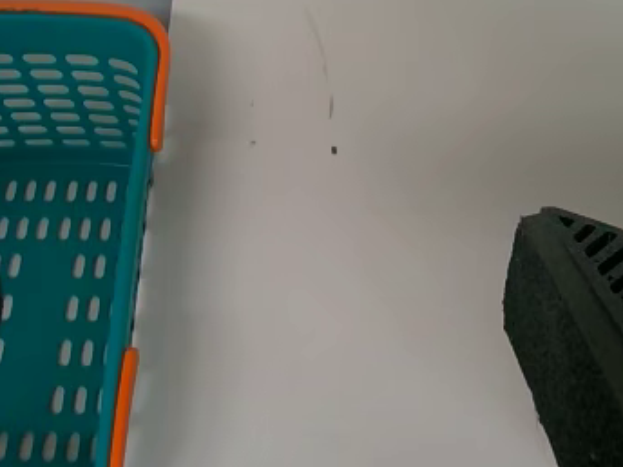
Depth reading at the surface at (265, 350)? Roughly 447 millimetres.
Do you have the basket in sight? yes
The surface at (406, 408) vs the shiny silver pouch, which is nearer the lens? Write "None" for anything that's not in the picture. None
Check if the surface at (522, 198) is closer to camera than the can. Write "None" for anything that's not in the picture. None
